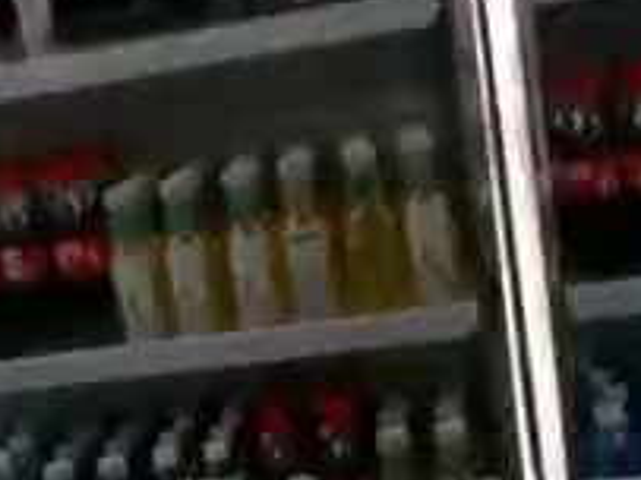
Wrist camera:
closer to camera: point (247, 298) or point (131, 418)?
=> That's point (247, 298).
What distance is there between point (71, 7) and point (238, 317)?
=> That's roughly 1.4 feet.
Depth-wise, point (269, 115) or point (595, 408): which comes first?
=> Point (595, 408) is closest.
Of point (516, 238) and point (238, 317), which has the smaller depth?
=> point (516, 238)
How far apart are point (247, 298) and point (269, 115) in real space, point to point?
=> 1.3 feet
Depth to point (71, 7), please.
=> Roughly 4.2 feet from the viewpoint.
